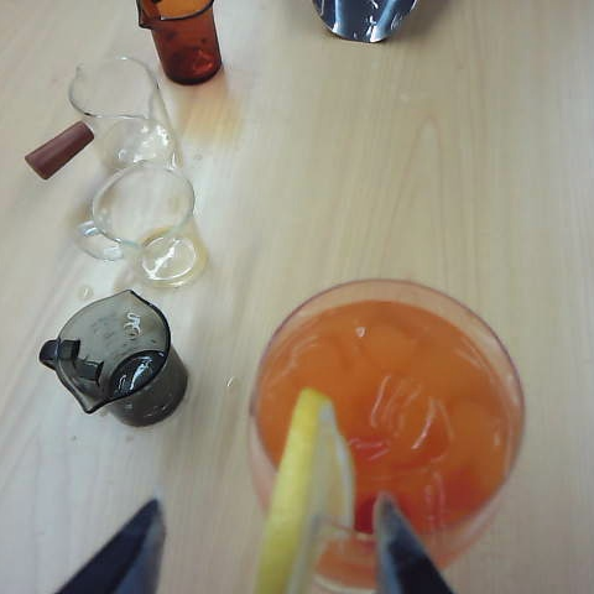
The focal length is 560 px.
[request] Toward the cup: does the lemon slice go closer to the camera or farther from the camera?
[reply] Farther
[request] Pretend the robot grabs the cup and brings it to the lemon slice. Does the gripper carry it left or right in the frame?
[reply] Right
[request] For moving the cup to the lemon slice, state the direction in the image: up or down.
[reply] Down
